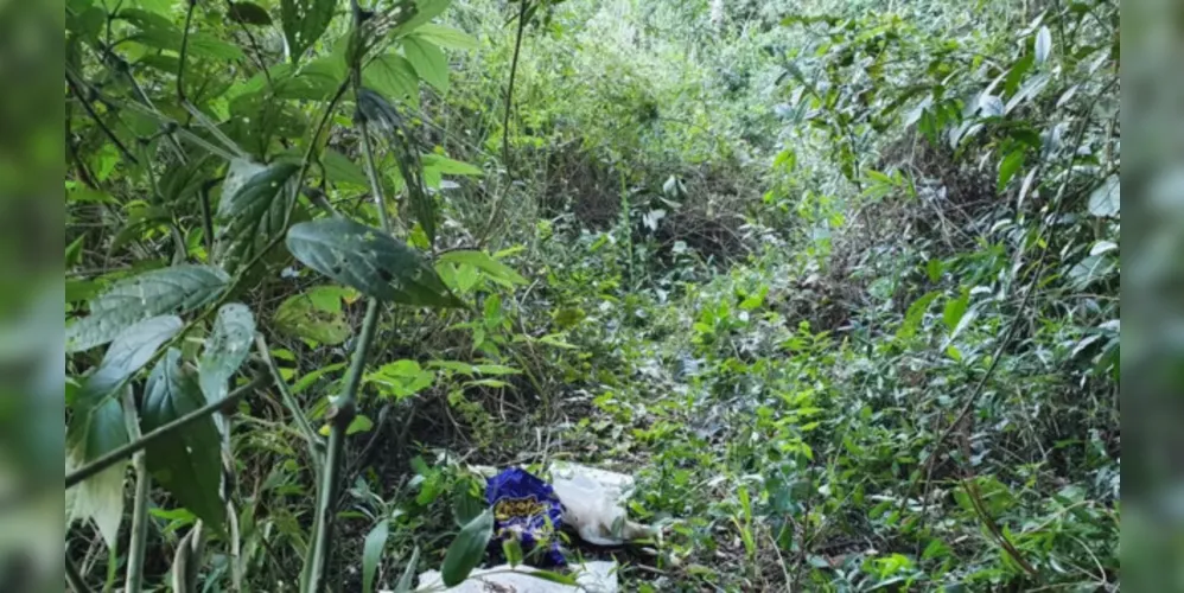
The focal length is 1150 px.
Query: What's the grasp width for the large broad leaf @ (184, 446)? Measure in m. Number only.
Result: 0.08
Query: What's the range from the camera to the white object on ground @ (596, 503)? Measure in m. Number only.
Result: 3.87
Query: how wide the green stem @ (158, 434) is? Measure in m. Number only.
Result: 0.01
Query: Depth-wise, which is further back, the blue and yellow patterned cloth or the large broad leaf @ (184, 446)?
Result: blue and yellow patterned cloth
